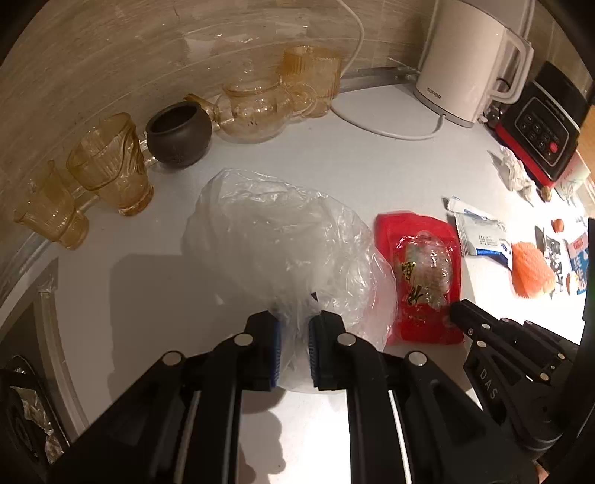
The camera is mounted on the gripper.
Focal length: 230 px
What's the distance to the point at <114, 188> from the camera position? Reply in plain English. Around 160 mm.
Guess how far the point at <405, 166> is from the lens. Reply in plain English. Looks like 234 mm.
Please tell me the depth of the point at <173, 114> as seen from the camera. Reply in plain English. I'd estimate 198 mm.
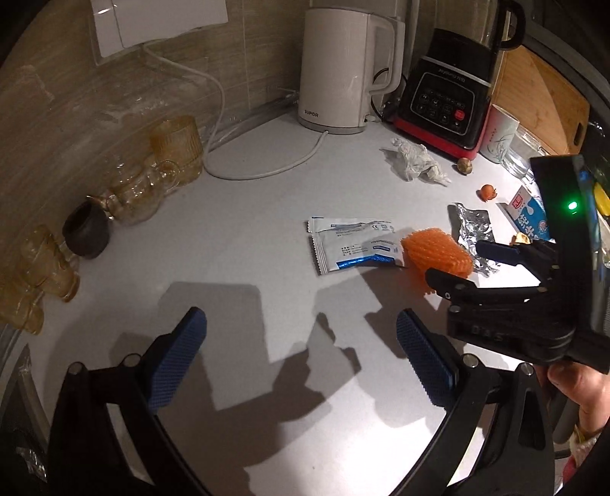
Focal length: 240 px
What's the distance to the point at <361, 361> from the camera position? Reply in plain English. Around 178 mm.
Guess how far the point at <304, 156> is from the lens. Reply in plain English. Looks like 349 mm.
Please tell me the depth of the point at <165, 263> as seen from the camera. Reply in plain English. I'd estimate 233 mm.
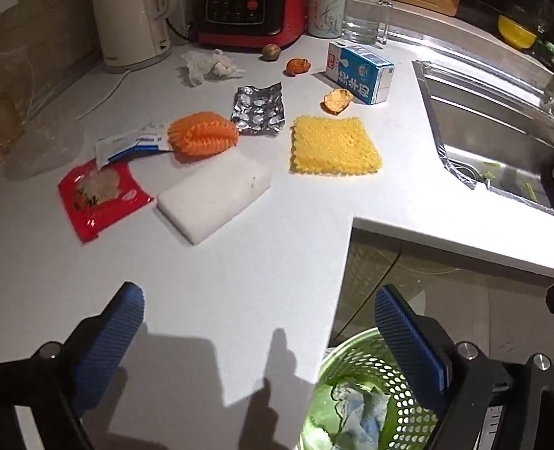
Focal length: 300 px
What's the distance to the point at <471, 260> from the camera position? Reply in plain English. Around 300 mm.
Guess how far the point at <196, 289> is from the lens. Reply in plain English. Looks like 237 mm.
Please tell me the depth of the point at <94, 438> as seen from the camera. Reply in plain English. I'd estimate 153 mm.
